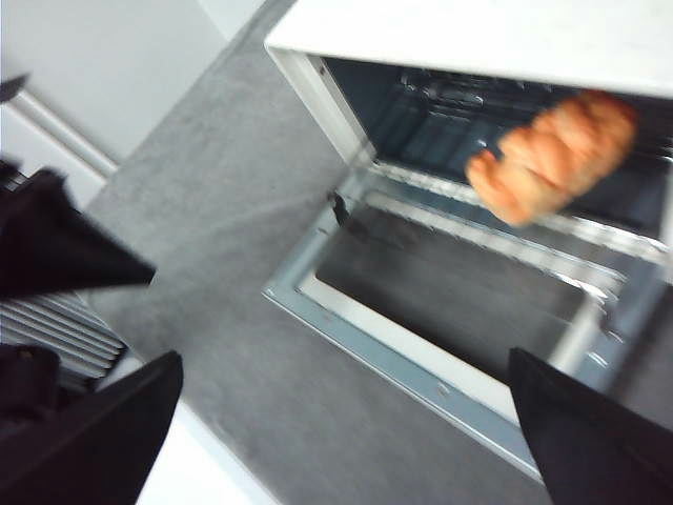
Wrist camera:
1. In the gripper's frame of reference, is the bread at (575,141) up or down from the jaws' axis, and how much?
2.8 centimeters up
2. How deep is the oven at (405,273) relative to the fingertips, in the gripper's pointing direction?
about 30.8 centimeters
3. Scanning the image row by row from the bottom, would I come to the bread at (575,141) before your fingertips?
no
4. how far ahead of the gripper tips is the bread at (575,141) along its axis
about 19.6 centimeters
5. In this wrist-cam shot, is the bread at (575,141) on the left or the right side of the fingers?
right
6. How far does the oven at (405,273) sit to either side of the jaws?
5.7 centimeters to the right
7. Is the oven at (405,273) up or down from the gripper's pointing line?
down
